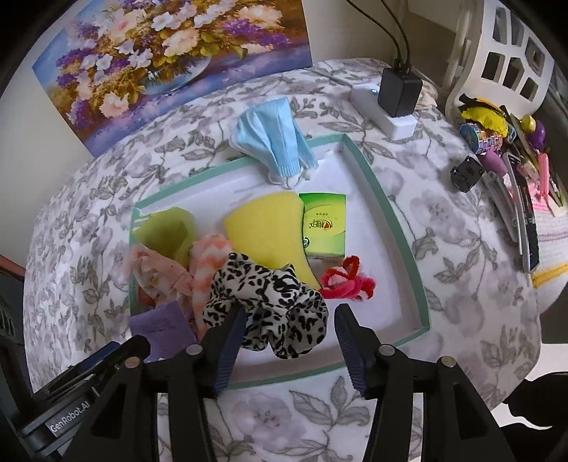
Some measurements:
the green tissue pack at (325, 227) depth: 198 mm.
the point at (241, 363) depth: 192 mm.
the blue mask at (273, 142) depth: 192 mm.
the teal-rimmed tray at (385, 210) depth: 203 mm.
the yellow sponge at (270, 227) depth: 179 mm.
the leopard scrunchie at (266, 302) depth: 122 mm.
